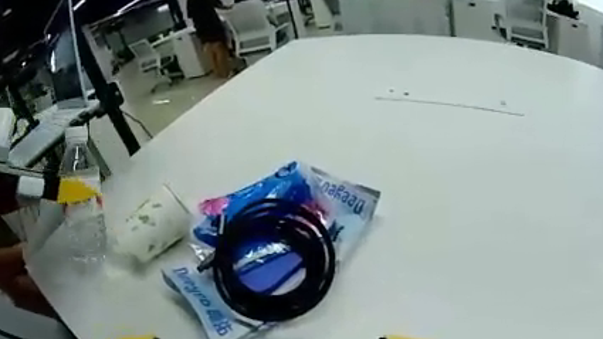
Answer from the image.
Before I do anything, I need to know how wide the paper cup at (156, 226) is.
5.7 centimetres.

